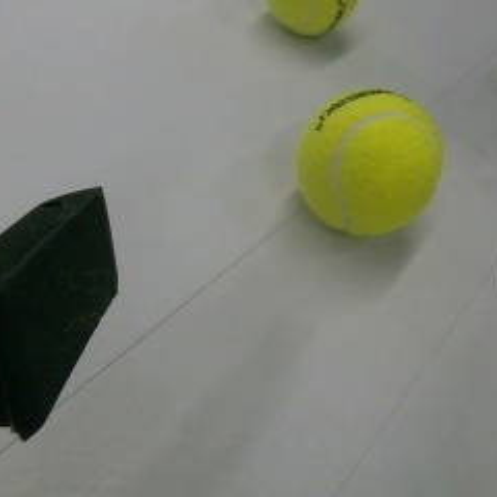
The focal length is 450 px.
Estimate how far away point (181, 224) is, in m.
0.209
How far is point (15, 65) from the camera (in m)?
0.247
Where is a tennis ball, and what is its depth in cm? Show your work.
Location: (369, 143)
Endpoints: (297, 162), (442, 162)
Apparent size = 442 - 297 = 145 px
Physical size ≈ 6.2 cm
Depth = focal length × physical size / apparent size = 450 × 6.2 / 145 = 19.2 cm
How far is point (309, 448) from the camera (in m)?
0.165
